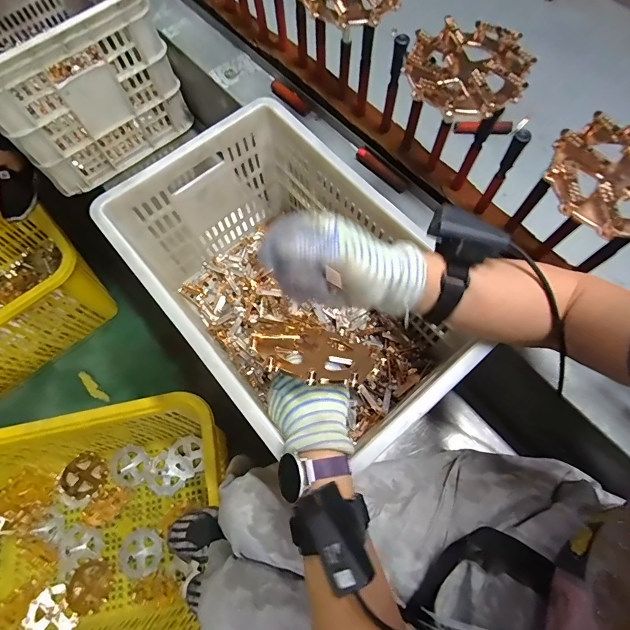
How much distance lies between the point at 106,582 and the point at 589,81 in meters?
1.729

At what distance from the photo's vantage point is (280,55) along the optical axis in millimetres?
655

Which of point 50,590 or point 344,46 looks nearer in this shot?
point 344,46

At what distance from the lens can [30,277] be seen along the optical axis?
133.1 cm

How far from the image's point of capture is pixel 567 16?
677 mm

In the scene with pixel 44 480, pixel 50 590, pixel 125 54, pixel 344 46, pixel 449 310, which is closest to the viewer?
pixel 449 310

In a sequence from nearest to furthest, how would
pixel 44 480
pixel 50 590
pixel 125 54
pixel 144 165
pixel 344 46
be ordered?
1. pixel 344 46
2. pixel 125 54
3. pixel 144 165
4. pixel 50 590
5. pixel 44 480

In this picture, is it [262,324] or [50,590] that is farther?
[50,590]

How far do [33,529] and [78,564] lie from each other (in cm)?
17.4

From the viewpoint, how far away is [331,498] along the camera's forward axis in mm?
275

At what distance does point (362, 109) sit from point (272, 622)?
714 millimetres

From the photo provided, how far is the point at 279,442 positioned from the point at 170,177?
1.288ft

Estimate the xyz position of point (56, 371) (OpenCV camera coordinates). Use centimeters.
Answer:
(-90.9, 20.0, 129.8)

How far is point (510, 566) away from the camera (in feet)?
1.222

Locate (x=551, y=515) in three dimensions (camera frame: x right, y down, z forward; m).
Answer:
(0.253, 0.214, 0.394)

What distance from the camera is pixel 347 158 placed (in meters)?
0.617

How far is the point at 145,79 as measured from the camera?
0.710m

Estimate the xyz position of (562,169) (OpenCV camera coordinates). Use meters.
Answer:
(0.243, -0.143, 0.362)

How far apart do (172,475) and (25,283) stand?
0.868 metres

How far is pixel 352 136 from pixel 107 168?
0.532 m

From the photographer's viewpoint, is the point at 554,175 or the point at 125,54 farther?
the point at 125,54

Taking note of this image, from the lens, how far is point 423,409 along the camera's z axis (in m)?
0.384

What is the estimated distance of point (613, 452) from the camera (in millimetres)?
454
